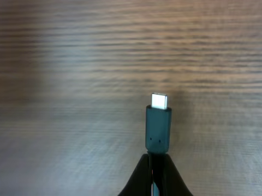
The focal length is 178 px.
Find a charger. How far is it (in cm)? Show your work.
Pixel: (158, 129)
Edge pixels: (157, 153), (159, 93)
Span in the image = √((159 − 157)² + (153 − 93)²) = 60 px
Actual span ≈ 3.2 cm
Depth = focal length × actual span / span in the image = 178 × 3.2 / 60 = 9.5 cm
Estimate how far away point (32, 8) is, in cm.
9.1
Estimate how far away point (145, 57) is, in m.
0.093
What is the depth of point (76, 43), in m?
0.094
